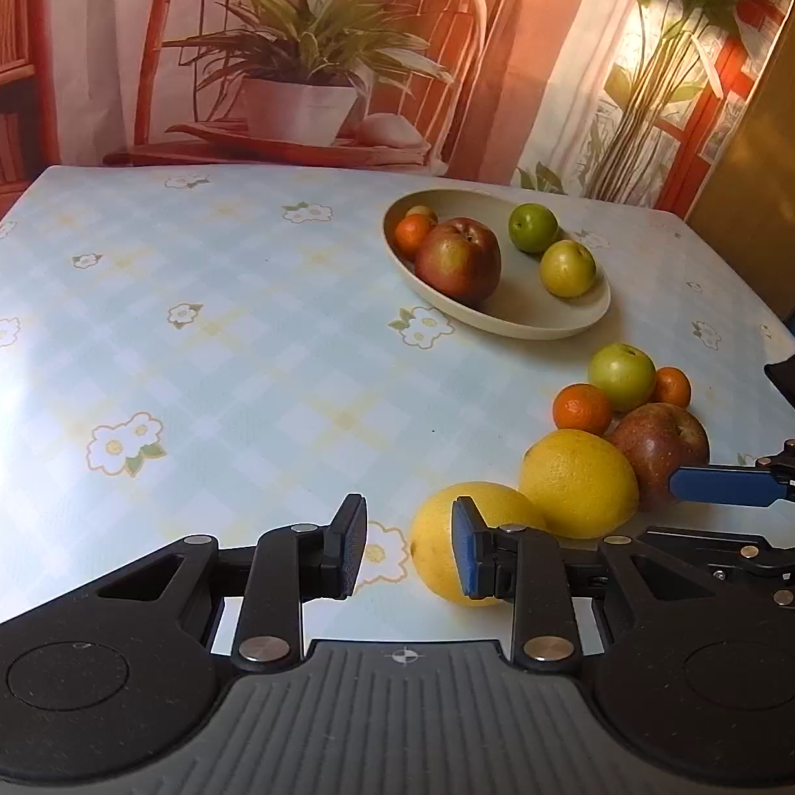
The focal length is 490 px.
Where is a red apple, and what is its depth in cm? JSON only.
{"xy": [460, 256], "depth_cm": 30.2}
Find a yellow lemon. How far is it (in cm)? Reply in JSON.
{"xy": [499, 504], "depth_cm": 19.1}
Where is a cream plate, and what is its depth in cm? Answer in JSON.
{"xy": [521, 309], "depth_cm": 36.2}
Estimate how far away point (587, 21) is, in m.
0.467
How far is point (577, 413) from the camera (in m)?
0.275
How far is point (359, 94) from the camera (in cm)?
50.9
